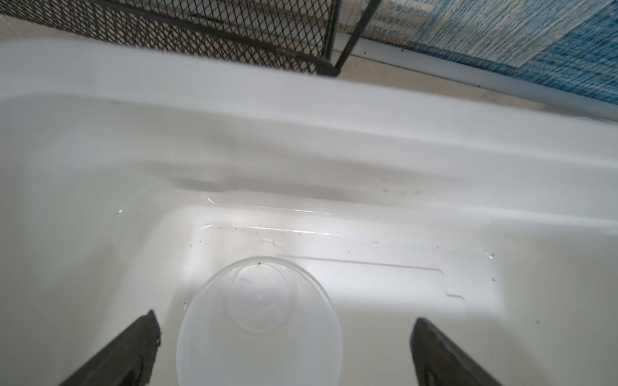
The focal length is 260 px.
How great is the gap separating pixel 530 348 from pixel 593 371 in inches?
1.64

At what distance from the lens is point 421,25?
27.8cm

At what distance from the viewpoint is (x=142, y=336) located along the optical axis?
82mm

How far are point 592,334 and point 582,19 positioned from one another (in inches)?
9.88

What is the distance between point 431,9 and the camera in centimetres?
26.0

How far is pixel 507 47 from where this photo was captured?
0.968 feet

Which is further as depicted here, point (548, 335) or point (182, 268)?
point (548, 335)

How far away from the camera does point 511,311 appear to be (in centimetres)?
24.9

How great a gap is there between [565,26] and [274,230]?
0.326m

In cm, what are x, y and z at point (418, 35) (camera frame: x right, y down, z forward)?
(11.6, -16.0, 28.9)

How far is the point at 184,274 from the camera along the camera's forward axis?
20.1 centimetres

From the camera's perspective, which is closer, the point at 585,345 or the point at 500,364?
the point at 585,345

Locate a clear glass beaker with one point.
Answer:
(259, 343)

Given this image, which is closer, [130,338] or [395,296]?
[130,338]

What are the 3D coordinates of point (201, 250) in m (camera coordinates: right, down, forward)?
(-0.089, 0.044, 0.206)

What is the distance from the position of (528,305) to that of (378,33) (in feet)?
0.912

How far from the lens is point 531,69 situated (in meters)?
0.321

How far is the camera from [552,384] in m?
0.217
